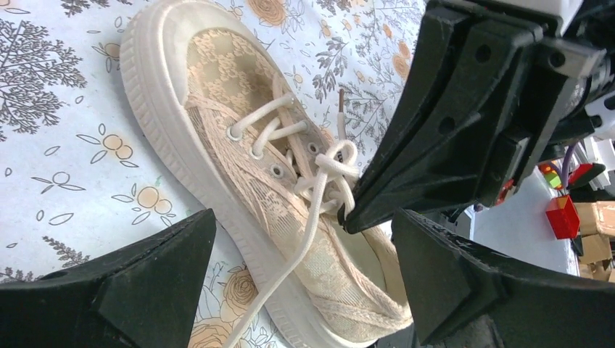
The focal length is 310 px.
> Do I correct left or right to get aligned with the shoe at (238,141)?
left
> Distance from the jaw tips to the shoe along the approach axis?
about 4.1 cm
